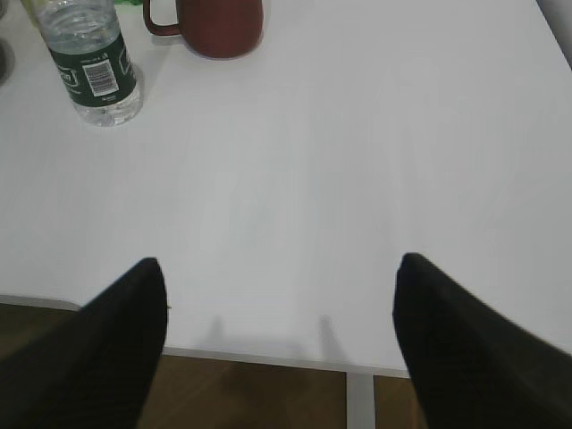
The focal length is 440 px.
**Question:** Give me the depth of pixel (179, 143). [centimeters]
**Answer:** 33.4

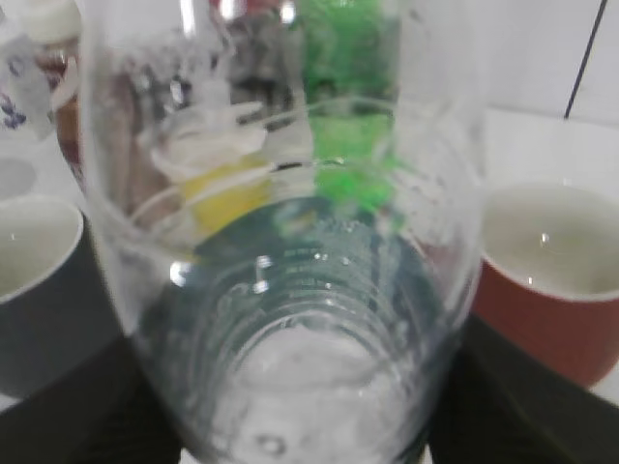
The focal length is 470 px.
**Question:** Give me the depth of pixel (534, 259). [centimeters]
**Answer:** 22.7

